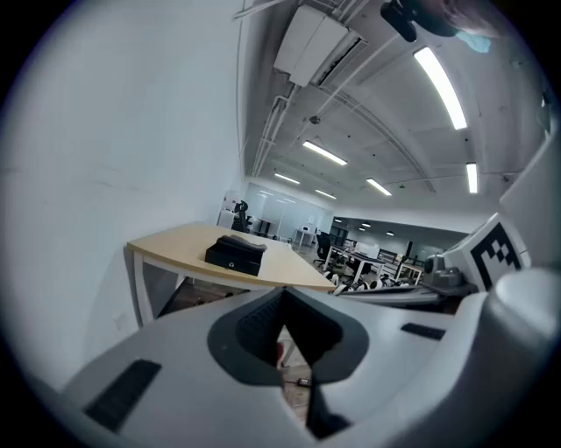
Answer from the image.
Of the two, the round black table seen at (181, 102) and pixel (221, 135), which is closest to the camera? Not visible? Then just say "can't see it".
can't see it
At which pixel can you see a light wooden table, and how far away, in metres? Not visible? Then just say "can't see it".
(174, 241), 0.55 meters
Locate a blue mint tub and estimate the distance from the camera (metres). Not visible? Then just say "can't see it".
can't see it
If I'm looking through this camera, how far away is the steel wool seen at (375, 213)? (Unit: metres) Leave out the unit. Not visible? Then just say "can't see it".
can't see it
